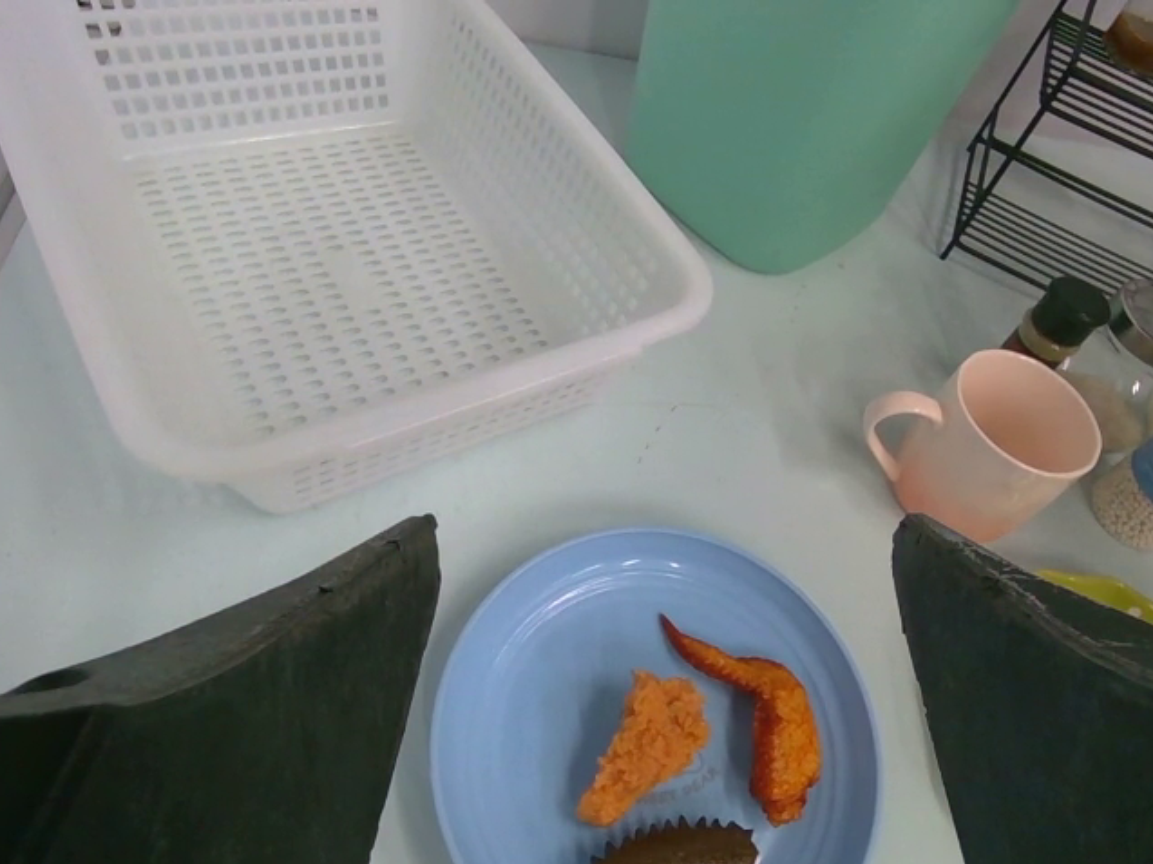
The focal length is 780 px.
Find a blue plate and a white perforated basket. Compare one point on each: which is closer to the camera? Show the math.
Blue plate: pixel (552, 643), depth ≈ 36.4 cm
White perforated basket: pixel (371, 261), depth ≈ 47.6 cm
Depths: 36.4 < 47.6
Closer to the camera: blue plate
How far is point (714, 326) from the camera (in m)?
0.527
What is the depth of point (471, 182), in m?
0.518
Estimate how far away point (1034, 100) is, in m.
0.786
